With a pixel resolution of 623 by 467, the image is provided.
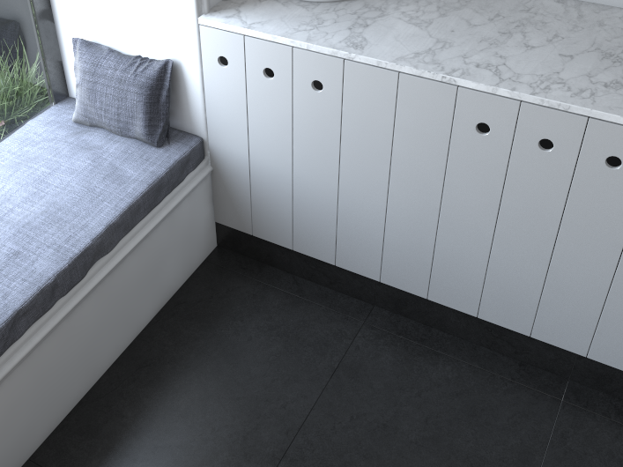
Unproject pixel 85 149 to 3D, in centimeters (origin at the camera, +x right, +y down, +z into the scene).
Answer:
(-71, -26, 237)

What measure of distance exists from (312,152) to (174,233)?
524 mm

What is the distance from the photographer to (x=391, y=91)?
202 centimetres

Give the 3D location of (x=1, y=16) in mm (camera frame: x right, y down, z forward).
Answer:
(-945, -659, 2254)

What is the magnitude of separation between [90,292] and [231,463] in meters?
0.59

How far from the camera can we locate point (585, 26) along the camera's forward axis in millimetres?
2120

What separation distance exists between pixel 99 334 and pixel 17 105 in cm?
81

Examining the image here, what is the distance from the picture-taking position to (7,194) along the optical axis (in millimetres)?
2203

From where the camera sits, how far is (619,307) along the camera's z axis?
6.95ft

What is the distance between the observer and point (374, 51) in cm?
201

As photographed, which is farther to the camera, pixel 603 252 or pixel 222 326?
pixel 222 326

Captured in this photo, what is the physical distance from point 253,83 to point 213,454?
1032mm

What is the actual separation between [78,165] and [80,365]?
59 centimetres

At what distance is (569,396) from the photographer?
2327 millimetres

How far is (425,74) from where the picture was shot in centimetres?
195

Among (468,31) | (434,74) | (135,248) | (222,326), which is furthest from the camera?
(222,326)

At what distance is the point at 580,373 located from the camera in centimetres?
233

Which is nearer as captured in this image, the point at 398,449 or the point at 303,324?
the point at 398,449

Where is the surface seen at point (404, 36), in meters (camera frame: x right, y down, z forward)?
(0.25, -0.53, 2.08)

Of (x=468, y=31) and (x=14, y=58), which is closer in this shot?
(x=468, y=31)

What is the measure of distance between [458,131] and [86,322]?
1130 mm

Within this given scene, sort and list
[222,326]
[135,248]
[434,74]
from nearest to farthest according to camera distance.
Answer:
[434,74]
[135,248]
[222,326]

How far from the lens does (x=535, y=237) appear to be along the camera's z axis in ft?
6.90
